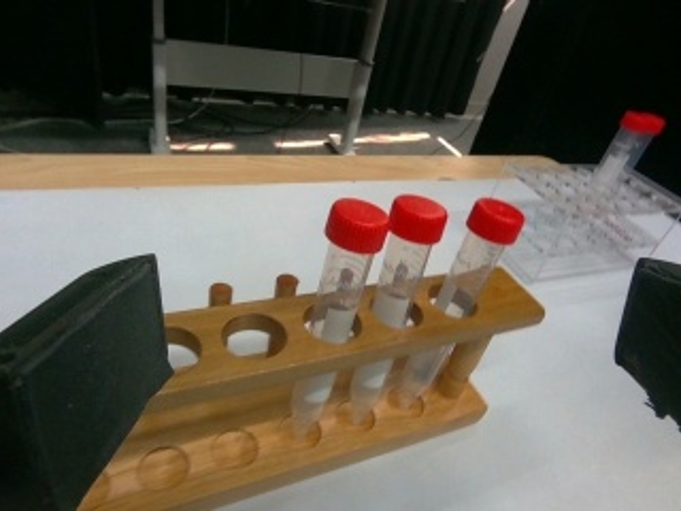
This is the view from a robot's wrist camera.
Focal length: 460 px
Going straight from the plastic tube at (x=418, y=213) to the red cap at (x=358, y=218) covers 2.4 cm.
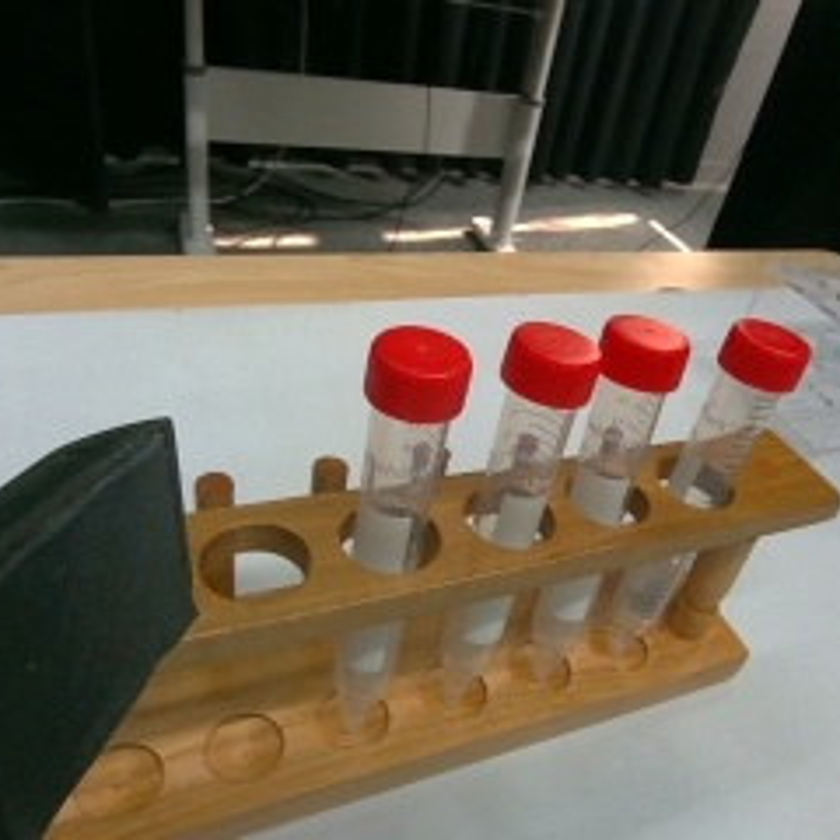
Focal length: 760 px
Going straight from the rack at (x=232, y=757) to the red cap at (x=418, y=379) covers 12.2 cm.
